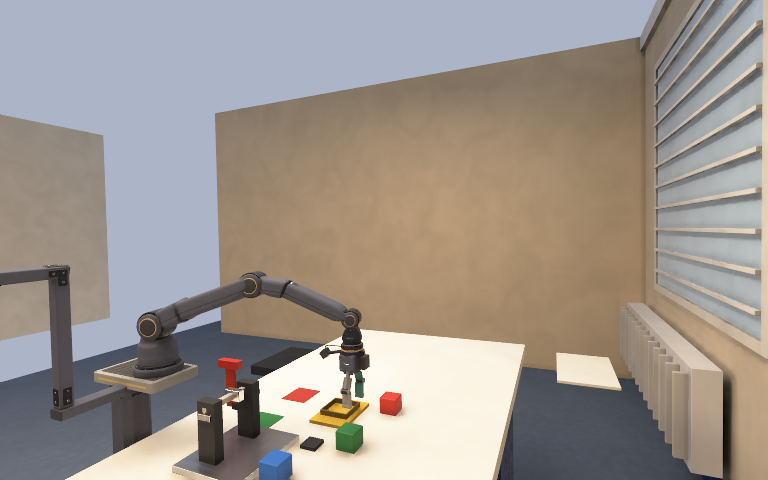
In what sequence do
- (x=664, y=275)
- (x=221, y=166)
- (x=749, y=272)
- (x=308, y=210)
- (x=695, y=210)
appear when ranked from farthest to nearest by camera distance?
(x=221, y=166) > (x=308, y=210) > (x=664, y=275) > (x=695, y=210) > (x=749, y=272)

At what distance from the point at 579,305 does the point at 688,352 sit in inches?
65.18

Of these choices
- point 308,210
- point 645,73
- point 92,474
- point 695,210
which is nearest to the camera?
point 92,474

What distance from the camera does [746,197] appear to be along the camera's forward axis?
1.60m

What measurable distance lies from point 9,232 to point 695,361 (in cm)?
754.4

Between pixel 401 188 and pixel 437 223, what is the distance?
0.57m

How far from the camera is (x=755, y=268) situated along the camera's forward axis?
153.7 cm

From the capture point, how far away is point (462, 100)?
4084 millimetres

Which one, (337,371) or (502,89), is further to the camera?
(502,89)

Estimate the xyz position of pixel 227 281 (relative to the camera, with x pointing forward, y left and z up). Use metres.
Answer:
(5.441, 2.167, -0.575)

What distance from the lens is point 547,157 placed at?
148.82 inches

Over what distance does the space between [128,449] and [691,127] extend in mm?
2988

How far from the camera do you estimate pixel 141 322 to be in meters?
1.12

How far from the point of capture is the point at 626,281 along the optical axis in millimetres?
3553

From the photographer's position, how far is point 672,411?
1925mm

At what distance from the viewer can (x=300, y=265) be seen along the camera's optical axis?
495.1 cm

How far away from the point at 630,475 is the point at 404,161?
10.770 ft

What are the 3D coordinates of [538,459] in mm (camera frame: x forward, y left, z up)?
(2361, -928, -1319)

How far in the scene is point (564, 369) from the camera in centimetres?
166.3

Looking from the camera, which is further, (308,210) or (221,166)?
(221,166)

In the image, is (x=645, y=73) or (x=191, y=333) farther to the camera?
(x=191, y=333)

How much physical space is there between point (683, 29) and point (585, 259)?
6.460 feet

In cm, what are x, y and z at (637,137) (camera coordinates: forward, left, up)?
(348.5, -224.7, 90.9)
